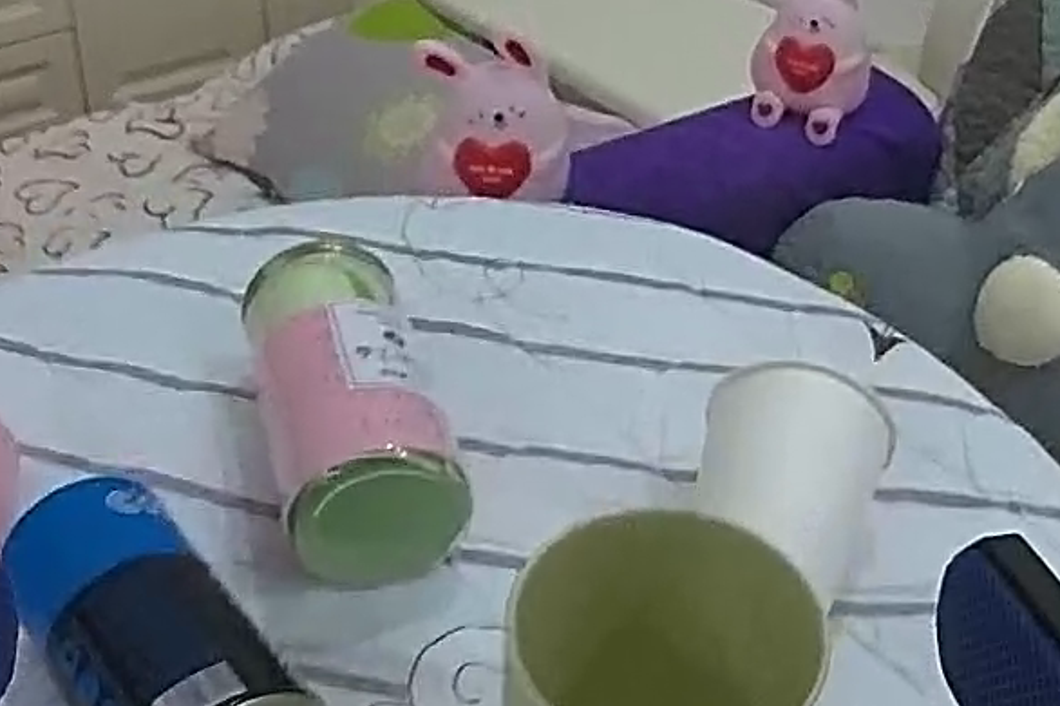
Tap the blue can @ 178,688 on its left side, camera view. Does the blue can @ 178,688 end up farther or closer, relative to the pink-labelled green can @ 368,475?
[A] closer
[B] farther
[A]
Sweeping the white paper cup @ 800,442 farther from the pink-labelled green can @ 368,475: fingers go on which side of the white paper cup, left or right, in the camera view?
[A] right
[B] left
[B]
A speaker who always confuses left and right asks for 'the left one' of the blue can @ 178,688 and the white paper cup in this picture. Which do they actually want, the blue can @ 178,688 or the white paper cup?
[A] the white paper cup
[B] the blue can
[A]
